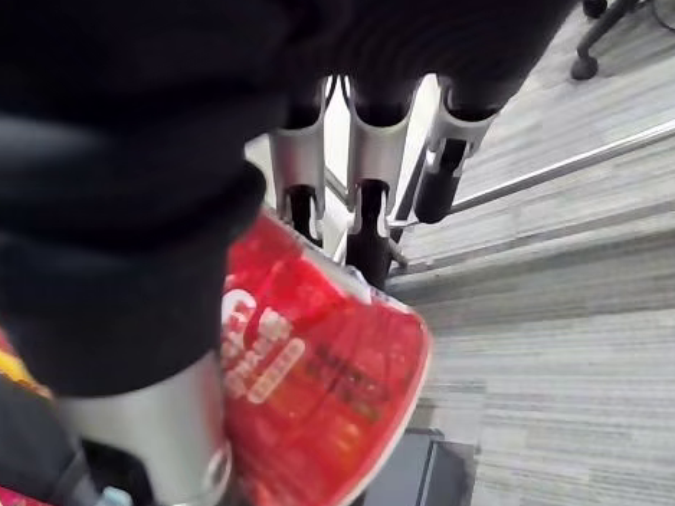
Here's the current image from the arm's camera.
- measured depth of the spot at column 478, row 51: 8.2 cm
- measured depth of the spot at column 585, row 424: 71.5 cm
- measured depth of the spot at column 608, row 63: 118.8 cm
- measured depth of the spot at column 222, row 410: 8.3 cm
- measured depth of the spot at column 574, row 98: 118.4 cm
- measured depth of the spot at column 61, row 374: 6.0 cm
